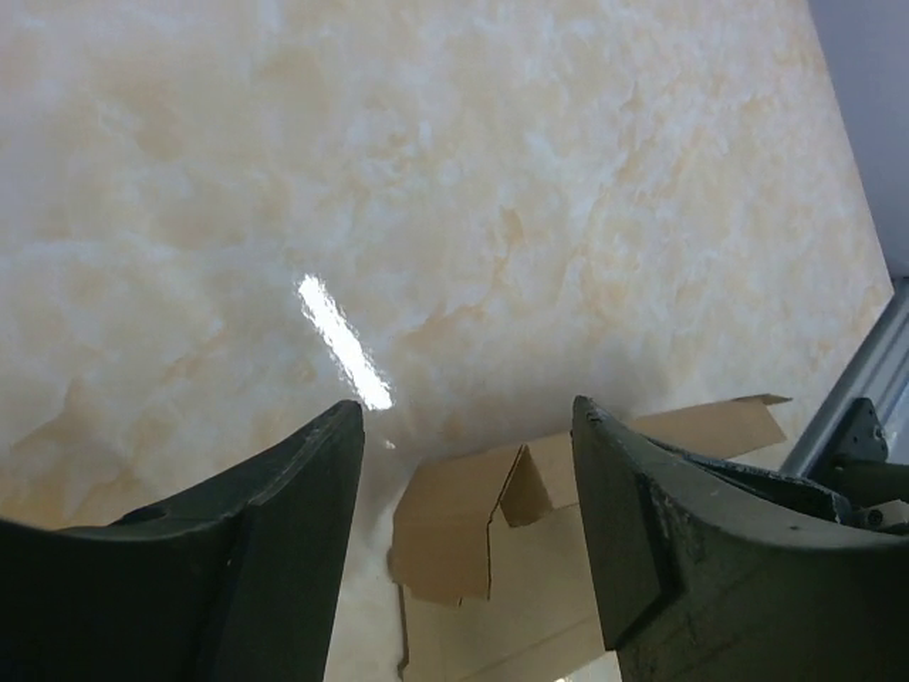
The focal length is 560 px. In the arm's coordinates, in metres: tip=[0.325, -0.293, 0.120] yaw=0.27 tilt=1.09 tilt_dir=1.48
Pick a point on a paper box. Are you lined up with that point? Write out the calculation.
Paper box: pixel (487, 560)
Going straight down, the gripper lands at: (329, 408)
Error right in the image ~ 0.022 m
Error up in the image ~ -0.047 m
Image right, in the arm's axes = (cos(yaw), sin(yaw)) = (cos(0.27), sin(0.27)) = (0.964, 0.267)
Image up, in the arm's axes = (-sin(yaw), cos(yaw)) = (-0.267, 0.964)
Move = error right * image right + error up * image up = 0.022 * (0.964, 0.267) + (-0.047) * (-0.267, 0.964) = (0.034, -0.039) m
New position = tip + move = (0.325, -0.293) + (0.034, -0.039) = (0.359, -0.332) m
Distance to move = sqrt(0.034**2 + (-0.039)**2) = 0.052 m
Lined up (within 0.02 m)? 0.052 >= 0.02, so no
